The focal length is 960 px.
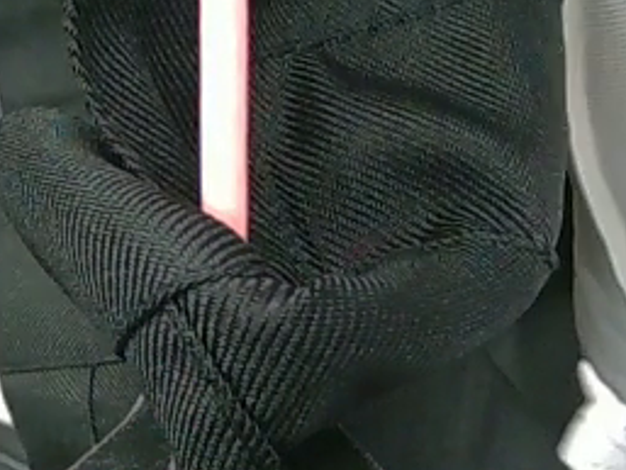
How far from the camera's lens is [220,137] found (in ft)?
0.38

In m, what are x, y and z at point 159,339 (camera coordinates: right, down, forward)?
(-0.017, 0.011, 0.103)

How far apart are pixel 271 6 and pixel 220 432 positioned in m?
0.07

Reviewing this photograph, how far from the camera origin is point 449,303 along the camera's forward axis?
4.63 inches

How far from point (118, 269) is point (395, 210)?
4.2cm

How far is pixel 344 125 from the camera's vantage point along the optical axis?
0.14 meters

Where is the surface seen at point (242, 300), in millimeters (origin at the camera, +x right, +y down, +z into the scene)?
(-7, 7, 100)

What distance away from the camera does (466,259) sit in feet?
0.41

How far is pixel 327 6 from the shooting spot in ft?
0.47

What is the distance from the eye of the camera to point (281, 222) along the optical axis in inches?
5.23

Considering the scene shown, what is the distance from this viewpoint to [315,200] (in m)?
0.13

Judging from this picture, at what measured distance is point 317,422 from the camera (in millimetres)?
101

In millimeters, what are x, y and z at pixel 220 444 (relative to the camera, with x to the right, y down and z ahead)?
(-9, 21, 96)

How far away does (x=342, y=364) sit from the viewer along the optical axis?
102 millimetres
